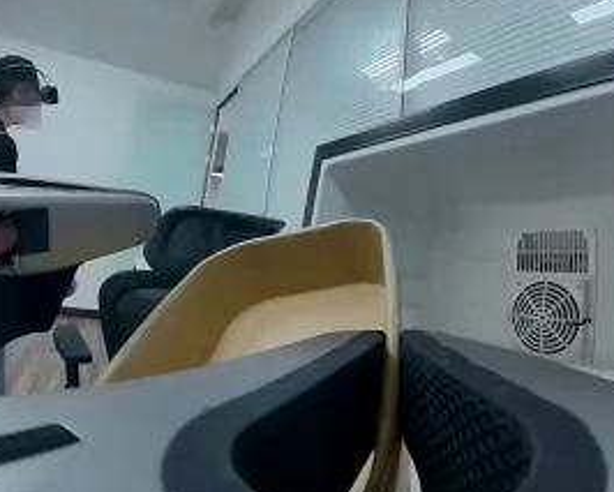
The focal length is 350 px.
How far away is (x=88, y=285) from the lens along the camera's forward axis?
323.4cm

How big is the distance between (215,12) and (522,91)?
425.5cm

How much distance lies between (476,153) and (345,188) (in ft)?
0.578

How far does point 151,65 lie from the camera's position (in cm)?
344.0

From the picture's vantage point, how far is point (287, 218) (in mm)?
1734

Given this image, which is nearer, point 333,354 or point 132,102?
point 333,354

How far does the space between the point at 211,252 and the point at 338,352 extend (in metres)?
0.766

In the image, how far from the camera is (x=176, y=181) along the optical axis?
3.681 meters

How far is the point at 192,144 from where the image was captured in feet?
12.205

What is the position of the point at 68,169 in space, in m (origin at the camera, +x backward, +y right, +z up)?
(-3.223, -2.381, 0.635)

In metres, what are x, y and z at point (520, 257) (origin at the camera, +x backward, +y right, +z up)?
(-0.375, 0.254, -0.023)

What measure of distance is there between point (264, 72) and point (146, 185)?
1.890 metres

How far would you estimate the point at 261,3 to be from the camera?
2667 mm

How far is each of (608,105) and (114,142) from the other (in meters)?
4.007

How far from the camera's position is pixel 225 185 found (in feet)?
9.682

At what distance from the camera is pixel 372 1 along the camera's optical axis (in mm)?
1211

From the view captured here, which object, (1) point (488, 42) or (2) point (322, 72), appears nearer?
(1) point (488, 42)

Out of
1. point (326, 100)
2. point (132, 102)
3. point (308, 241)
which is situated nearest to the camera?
point (308, 241)

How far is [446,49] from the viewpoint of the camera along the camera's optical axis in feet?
2.751

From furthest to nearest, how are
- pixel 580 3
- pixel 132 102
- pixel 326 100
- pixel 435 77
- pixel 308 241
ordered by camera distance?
1. pixel 132 102
2. pixel 326 100
3. pixel 435 77
4. pixel 580 3
5. pixel 308 241

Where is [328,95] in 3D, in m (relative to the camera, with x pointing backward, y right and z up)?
(-1.465, 0.080, 0.665)

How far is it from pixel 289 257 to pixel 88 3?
446.1 cm

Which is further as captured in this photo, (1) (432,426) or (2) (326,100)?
(2) (326,100)
